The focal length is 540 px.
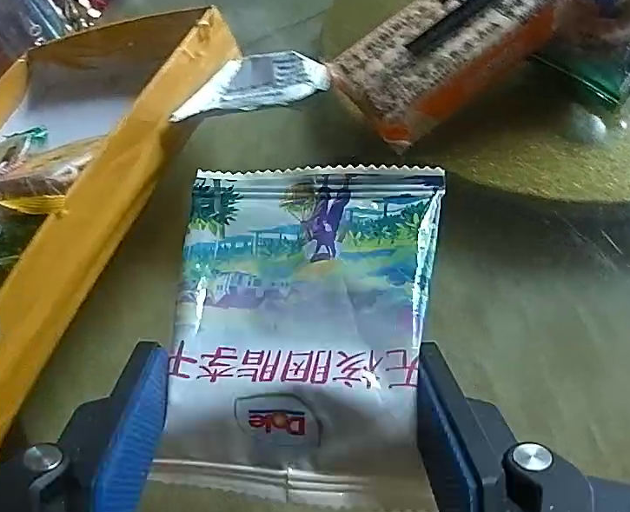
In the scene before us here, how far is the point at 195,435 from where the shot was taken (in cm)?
11.0

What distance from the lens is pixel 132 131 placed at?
241 mm

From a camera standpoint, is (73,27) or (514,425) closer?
(514,425)

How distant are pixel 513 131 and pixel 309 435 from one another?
16.6 cm

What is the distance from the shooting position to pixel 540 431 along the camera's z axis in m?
0.165

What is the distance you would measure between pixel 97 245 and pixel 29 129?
196 mm

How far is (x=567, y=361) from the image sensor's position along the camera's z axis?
17.4 centimetres

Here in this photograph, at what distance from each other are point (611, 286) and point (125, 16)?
0.508m

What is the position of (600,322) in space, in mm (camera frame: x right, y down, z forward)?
(105, 26, 176)

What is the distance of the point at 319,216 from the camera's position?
132 mm

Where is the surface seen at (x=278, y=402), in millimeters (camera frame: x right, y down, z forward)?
(-7, 31, 110)

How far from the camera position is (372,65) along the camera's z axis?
8.86 inches

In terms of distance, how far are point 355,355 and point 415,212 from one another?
0.128 ft

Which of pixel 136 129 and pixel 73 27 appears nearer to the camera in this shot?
pixel 136 129

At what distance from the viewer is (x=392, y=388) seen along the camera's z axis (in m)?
0.106

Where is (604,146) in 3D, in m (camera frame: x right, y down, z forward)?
(0.120, -0.043, 0.195)

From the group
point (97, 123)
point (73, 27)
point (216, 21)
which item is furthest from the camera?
point (73, 27)

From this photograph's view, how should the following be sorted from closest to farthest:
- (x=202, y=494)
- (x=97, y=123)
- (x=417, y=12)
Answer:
(x=202, y=494) → (x=417, y=12) → (x=97, y=123)

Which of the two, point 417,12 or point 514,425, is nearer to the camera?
point 514,425

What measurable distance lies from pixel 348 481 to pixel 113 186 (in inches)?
7.23

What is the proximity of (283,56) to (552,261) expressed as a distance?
0.538 ft

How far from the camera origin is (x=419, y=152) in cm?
22.9

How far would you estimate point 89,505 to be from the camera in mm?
68
